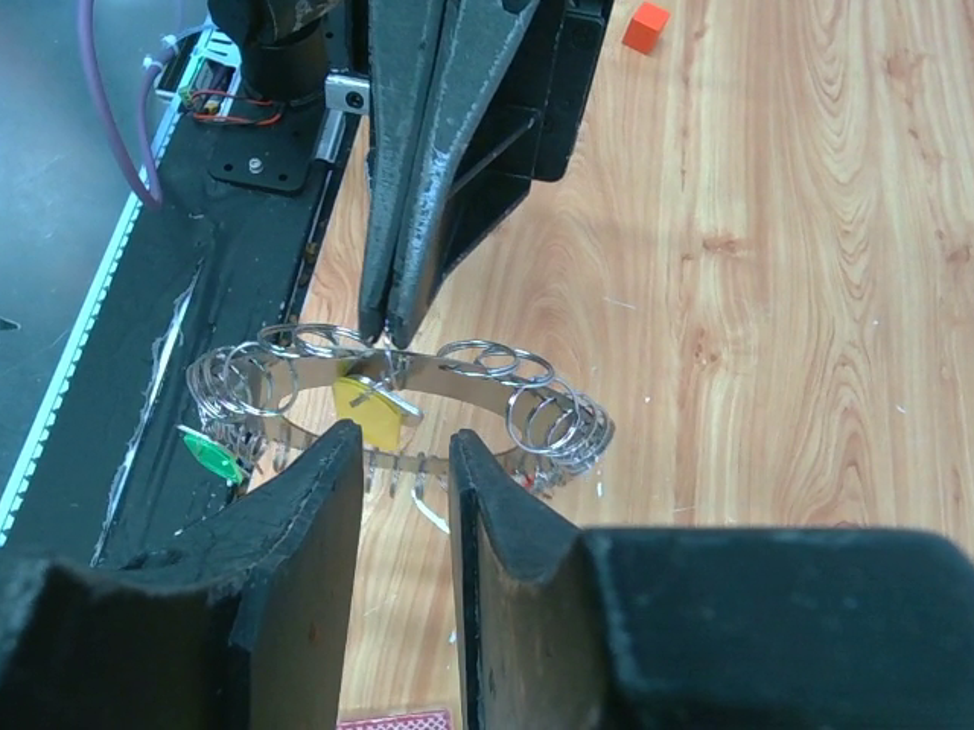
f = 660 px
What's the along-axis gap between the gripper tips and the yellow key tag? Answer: about 0.024 m
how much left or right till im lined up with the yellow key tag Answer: left by 0.015 m
